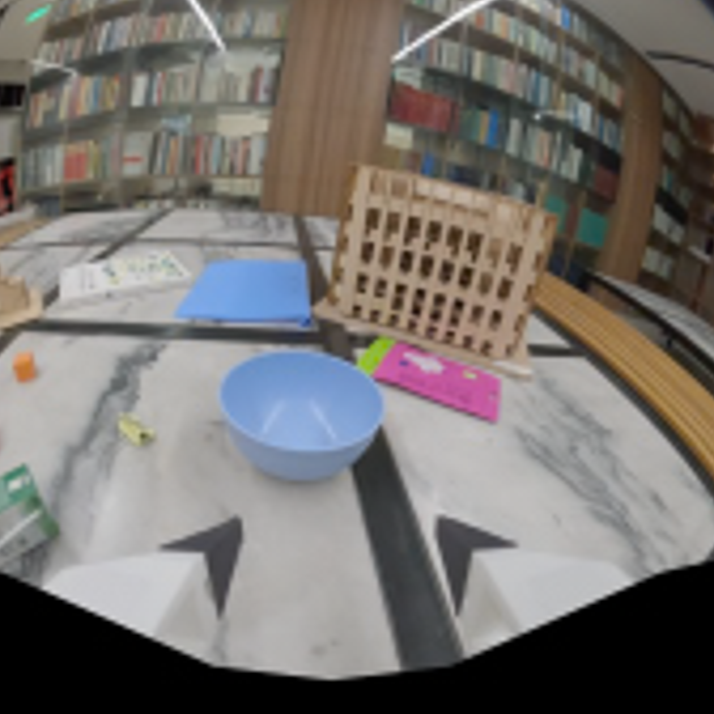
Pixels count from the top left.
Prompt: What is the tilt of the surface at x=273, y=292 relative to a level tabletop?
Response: 5°.

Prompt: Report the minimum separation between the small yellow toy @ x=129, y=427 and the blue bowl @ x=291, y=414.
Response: 8.0 cm.

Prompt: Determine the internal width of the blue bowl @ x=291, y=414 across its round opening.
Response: 14.0 cm.

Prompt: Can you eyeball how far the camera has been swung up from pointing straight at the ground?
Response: 61°.

